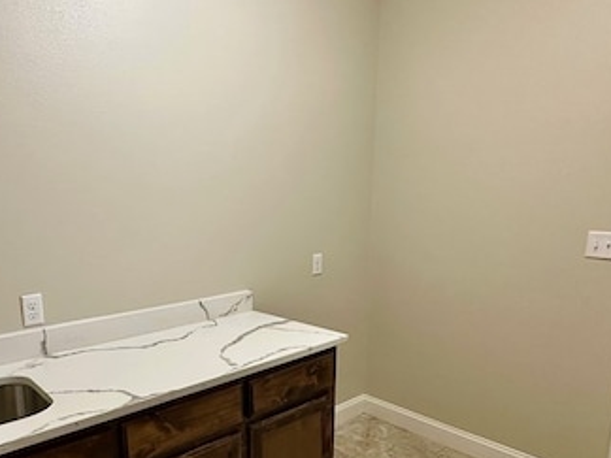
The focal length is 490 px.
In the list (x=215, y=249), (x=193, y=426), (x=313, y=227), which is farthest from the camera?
(x=313, y=227)

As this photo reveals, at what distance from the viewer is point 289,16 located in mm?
2542

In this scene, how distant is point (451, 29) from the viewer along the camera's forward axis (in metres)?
2.81

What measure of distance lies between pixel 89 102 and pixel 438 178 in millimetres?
1868

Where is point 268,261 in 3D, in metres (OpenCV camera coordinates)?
(-0.21, 0.18, 2.51)

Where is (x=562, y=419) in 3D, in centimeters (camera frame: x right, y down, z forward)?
(123, 95, 251)

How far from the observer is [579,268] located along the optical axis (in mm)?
2469

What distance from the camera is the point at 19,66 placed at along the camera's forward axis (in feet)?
5.26

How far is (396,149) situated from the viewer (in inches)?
120

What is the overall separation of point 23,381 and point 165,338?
0.60 meters

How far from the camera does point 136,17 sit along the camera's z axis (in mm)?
1922

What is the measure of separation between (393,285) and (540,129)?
110 centimetres

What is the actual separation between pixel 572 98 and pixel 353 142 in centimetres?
104

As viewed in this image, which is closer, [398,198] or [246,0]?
[246,0]

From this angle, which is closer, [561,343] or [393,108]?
[561,343]

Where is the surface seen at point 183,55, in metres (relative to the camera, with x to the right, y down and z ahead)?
(-0.53, -0.71, 2.09)

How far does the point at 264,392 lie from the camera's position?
5.64 ft

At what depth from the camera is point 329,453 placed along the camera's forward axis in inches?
79.4

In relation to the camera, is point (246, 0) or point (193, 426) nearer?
point (193, 426)

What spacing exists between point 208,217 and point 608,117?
5.78ft

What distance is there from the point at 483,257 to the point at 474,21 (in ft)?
3.82

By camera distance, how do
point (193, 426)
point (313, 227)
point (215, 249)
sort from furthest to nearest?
1. point (313, 227)
2. point (215, 249)
3. point (193, 426)

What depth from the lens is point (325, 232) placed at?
285 centimetres
